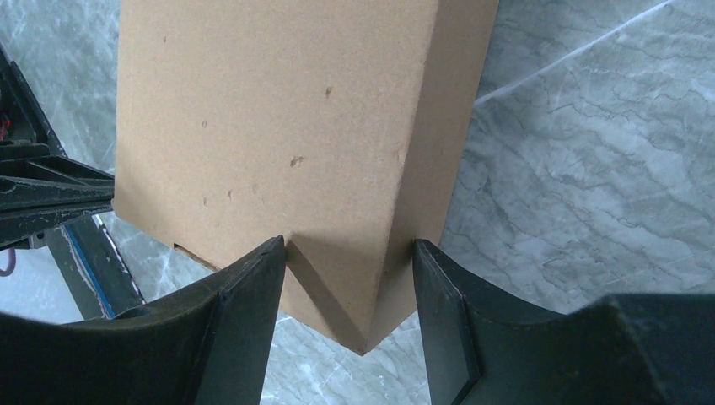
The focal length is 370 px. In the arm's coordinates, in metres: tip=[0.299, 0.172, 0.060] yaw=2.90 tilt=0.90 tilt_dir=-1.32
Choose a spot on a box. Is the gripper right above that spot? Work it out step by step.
Box: at (293, 101)
Where the gripper would land: (350, 246)
Gap right in the picture: about -0.017 m
Gap up in the picture: about 0.058 m
Picture right, in the arm's axes = (cos(yaw), sin(yaw)) = (cos(2.90), sin(2.90)) = (-0.971, 0.239)
Picture up, in the arm's axes = (-sin(yaw), cos(yaw)) = (-0.239, -0.971)
Move = gap right * picture right + gap up * picture up = -0.017 * (-0.971, 0.239) + 0.058 * (-0.239, -0.971) = (0.003, -0.060) m
New position = tip + move = (0.299, 0.172) + (0.003, -0.060) = (0.302, 0.112) m
Length of the move = sqrt(0.003^2 + (-0.060)^2) = 0.060 m
Lined up (within 0.02 m)? 0.060 >= 0.02, so no
